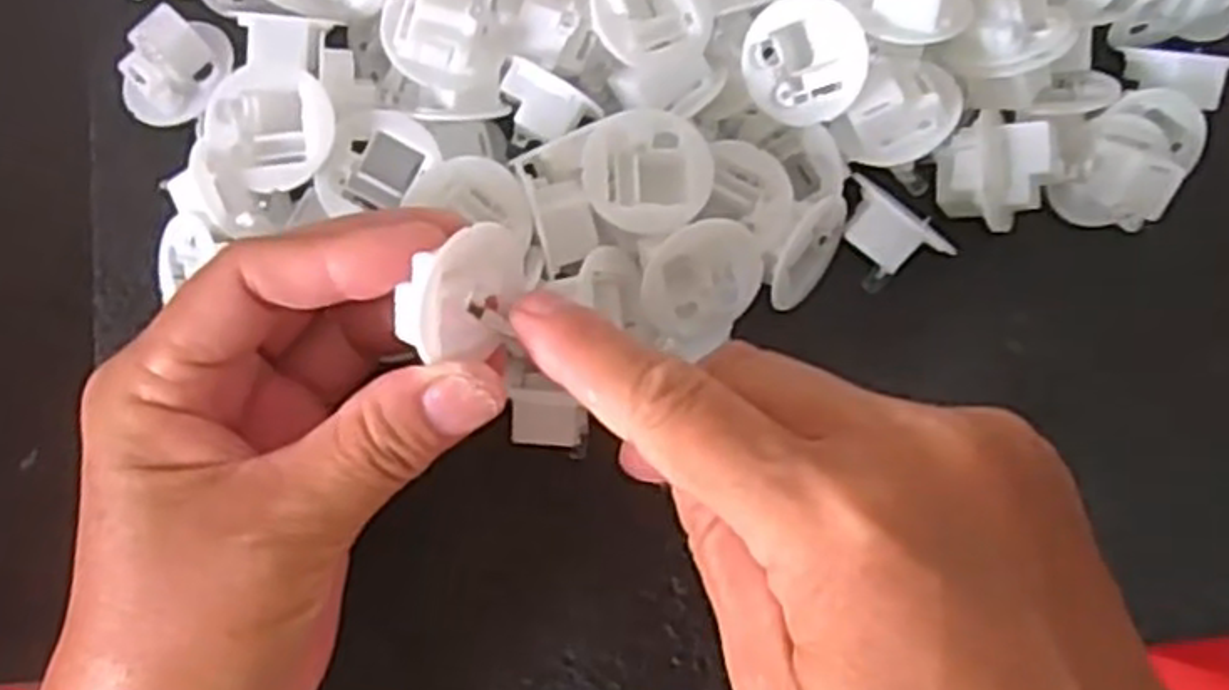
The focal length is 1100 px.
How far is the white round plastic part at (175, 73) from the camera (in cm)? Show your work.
Edges: (201, 21), (150, 126)
Actual size ≈ 3.2 cm
Apparent size = √((201 - 150)² + (126 - 21)²) = 117 px
Distance = focal length × actual size / apparent size = 1100 × 3.2 / 117 = 30.1 cm
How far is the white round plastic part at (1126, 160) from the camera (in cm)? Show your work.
Edges: (1170, 89), (1093, 227)
Actual size ≈ 4.4 cm
Apparent size = √((1170 - 1093)² + (227 - 89)²) = 158 px
Distance = focal length × actual size / apparent size = 1100 × 4.4 / 158 = 30.6 cm
